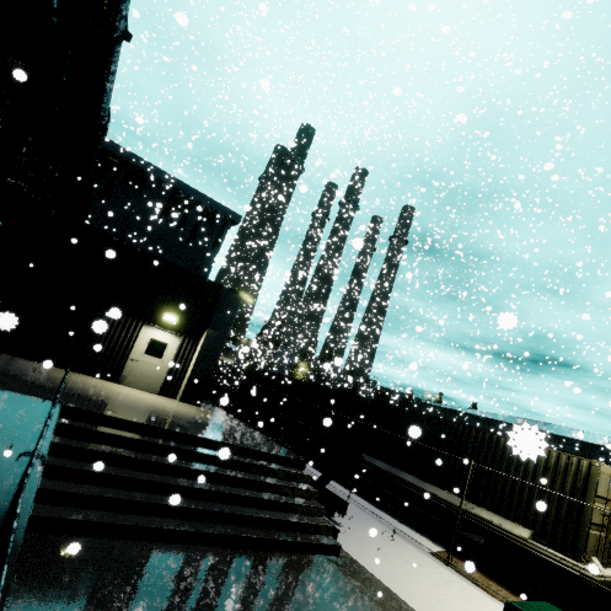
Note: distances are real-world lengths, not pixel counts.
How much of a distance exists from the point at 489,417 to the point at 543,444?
52133mm

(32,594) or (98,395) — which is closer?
(32,594)

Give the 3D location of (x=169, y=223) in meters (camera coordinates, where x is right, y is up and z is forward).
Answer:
(-10.56, 6.32, 32.18)

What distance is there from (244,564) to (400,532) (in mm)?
7878

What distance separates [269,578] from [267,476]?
3430 mm

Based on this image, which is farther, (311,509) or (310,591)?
(311,509)

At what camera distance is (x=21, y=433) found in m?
7.11

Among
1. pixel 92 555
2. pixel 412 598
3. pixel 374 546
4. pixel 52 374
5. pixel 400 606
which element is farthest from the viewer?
pixel 52 374

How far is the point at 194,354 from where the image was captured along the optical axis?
1658cm

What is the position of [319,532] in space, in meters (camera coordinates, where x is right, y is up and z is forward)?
(0.35, -5.63, 9.42)

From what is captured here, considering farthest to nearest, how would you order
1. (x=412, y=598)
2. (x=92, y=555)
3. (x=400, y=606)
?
(x=412, y=598) > (x=400, y=606) > (x=92, y=555)

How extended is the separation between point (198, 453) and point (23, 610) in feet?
16.4

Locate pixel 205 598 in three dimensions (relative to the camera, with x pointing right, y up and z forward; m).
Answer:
(-1.48, -4.42, 5.85)

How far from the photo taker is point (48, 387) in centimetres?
1008

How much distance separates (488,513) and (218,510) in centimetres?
858

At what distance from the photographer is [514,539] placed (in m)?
10.6

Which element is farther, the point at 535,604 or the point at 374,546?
the point at 374,546

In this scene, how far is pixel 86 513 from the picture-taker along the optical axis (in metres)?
6.92

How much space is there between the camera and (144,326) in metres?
15.8

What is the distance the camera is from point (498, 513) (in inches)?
451

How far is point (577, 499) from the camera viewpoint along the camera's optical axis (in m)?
9.92

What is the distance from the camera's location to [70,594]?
16.7 feet

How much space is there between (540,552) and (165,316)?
1473 centimetres
